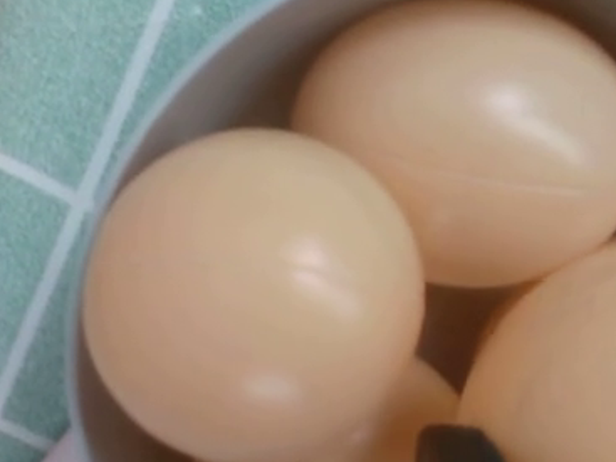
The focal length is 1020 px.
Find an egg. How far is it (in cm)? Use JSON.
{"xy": [254, 284], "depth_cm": 11.7}
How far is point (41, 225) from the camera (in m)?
0.190
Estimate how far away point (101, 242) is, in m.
0.130
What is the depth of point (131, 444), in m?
0.157
